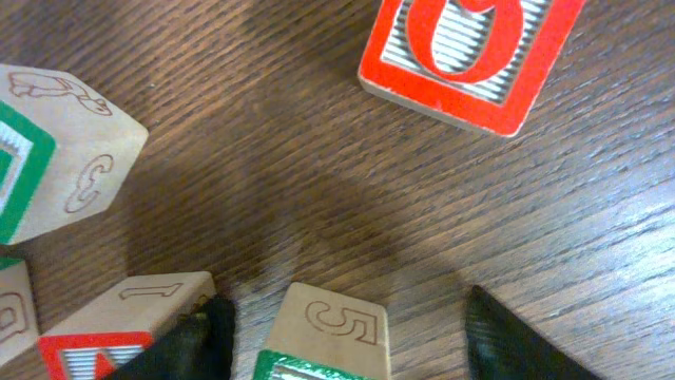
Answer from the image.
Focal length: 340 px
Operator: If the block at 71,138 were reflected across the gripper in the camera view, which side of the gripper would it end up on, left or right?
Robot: right
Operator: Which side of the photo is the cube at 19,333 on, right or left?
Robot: left
